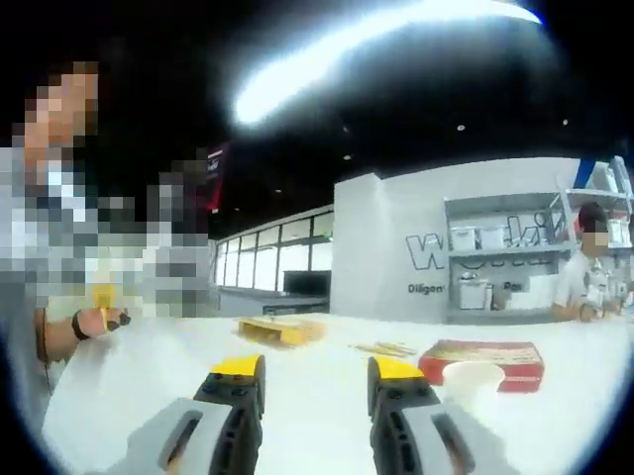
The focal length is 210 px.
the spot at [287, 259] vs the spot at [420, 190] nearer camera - The spot at [420, 190].
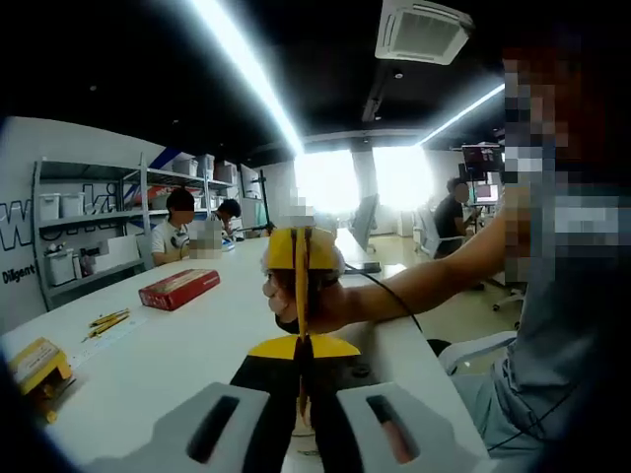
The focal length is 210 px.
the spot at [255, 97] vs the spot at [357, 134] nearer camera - The spot at [255, 97].
